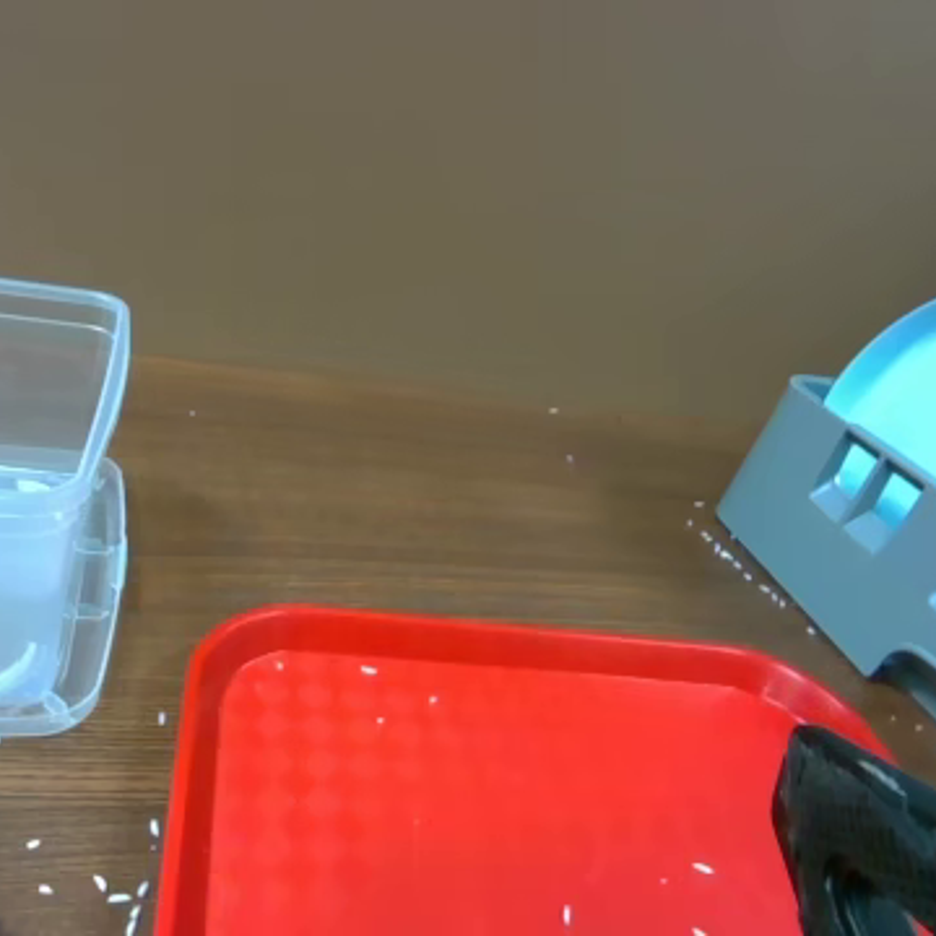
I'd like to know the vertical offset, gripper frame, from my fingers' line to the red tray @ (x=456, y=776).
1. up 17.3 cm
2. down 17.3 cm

2.

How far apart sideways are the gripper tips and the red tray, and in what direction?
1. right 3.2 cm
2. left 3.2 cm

1.

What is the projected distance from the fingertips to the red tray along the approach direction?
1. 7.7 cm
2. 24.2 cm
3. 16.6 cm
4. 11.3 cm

3.

